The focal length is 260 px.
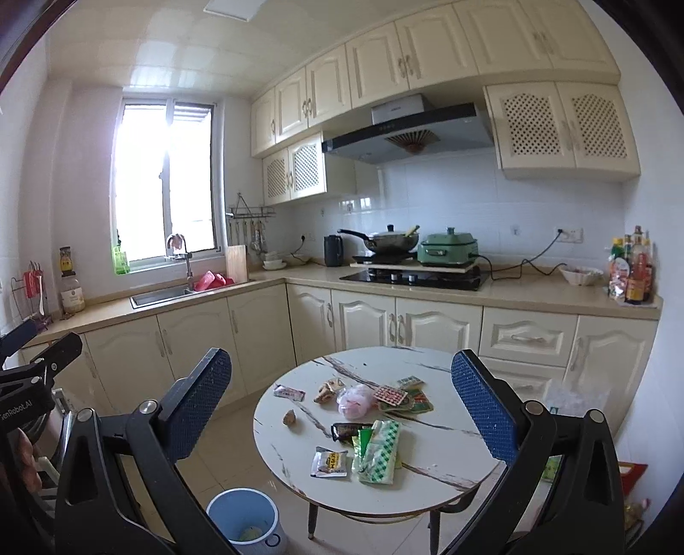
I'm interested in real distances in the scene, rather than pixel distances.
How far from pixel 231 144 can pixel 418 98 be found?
1.664 m

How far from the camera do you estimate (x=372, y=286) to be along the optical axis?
1.319 meters

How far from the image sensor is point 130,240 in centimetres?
152.5

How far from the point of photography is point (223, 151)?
6.449 feet

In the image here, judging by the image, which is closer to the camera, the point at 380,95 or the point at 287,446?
the point at 287,446

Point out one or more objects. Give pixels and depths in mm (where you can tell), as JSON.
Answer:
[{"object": "dark wrapper", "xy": [349, 429], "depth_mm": 455}, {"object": "green checked wrapper", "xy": [378, 450], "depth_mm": 383}, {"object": "blue bin", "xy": [246, 521]}, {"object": "pink plastic bag", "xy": [354, 399], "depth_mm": 509}, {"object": "round white marble table", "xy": [440, 444], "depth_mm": 388}, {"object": "sink", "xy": [160, 294]}]

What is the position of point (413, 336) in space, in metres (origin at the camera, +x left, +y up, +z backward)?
(-0.359, -0.296, -1.219)

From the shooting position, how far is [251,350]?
1.617 metres

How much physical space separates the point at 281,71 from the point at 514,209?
2.058 meters

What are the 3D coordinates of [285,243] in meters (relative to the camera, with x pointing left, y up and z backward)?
(0.510, 0.302, -2.502)

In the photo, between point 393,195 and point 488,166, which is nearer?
point 488,166

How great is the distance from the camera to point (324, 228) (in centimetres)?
231.9

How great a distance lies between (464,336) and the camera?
1.044 meters

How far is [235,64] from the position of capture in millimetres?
1439

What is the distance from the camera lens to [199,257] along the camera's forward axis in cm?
191.4

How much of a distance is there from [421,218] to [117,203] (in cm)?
225.8

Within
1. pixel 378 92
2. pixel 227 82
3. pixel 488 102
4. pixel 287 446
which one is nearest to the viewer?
pixel 287 446

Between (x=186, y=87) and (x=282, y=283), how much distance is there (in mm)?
1934
